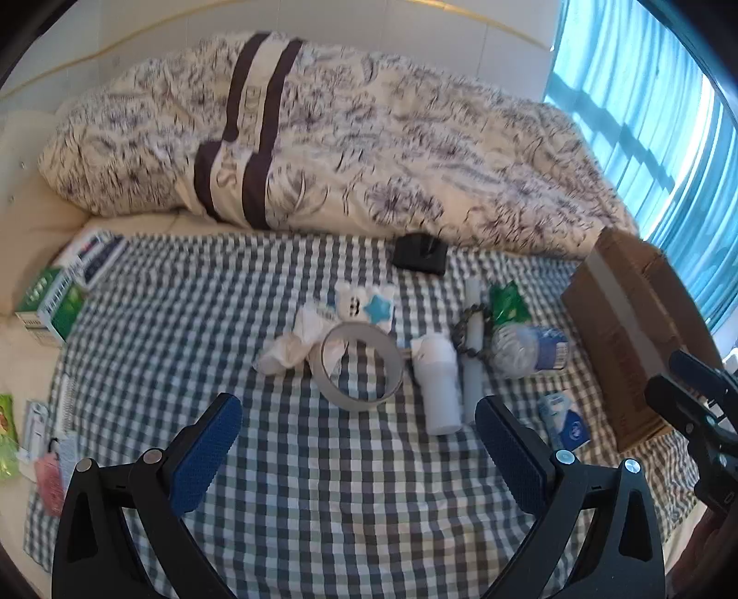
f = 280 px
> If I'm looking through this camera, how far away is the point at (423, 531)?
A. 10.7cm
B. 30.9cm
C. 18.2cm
C
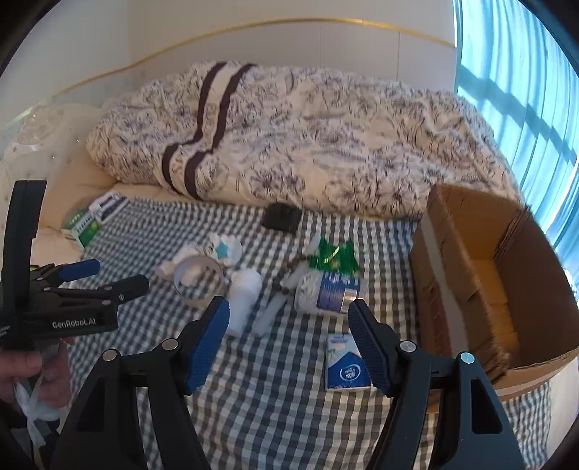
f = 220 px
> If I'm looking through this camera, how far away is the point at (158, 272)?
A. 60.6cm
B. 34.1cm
B
